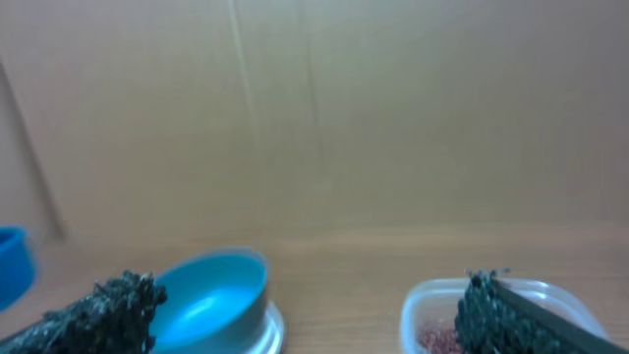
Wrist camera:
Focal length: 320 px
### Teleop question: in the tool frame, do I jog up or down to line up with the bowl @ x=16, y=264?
down

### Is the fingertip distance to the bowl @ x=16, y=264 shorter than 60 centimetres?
yep

